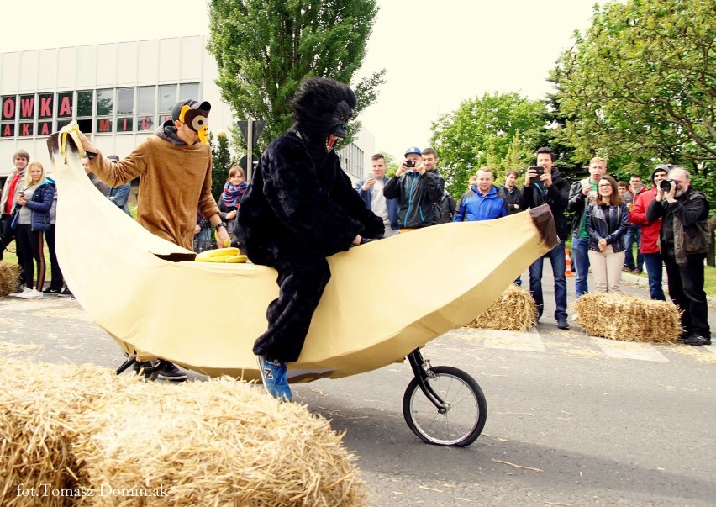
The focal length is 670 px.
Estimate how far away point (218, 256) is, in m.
4.46
